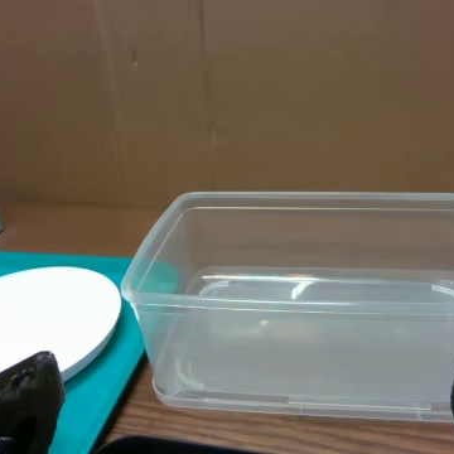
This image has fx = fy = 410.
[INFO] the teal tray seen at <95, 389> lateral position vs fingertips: 13 cm left
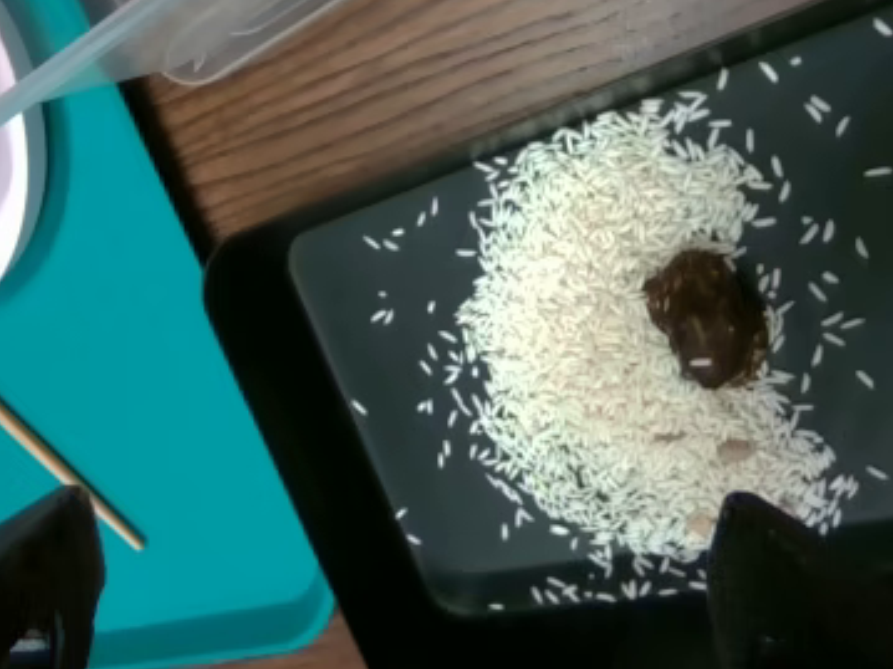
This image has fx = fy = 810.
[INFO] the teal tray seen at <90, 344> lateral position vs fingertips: 14 cm left
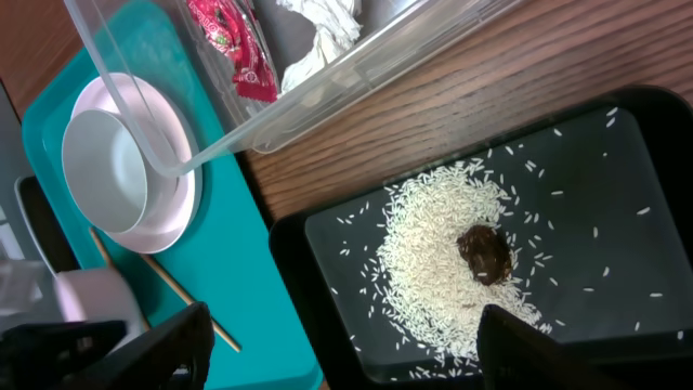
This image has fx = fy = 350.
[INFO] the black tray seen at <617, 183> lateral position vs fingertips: 17 cm right
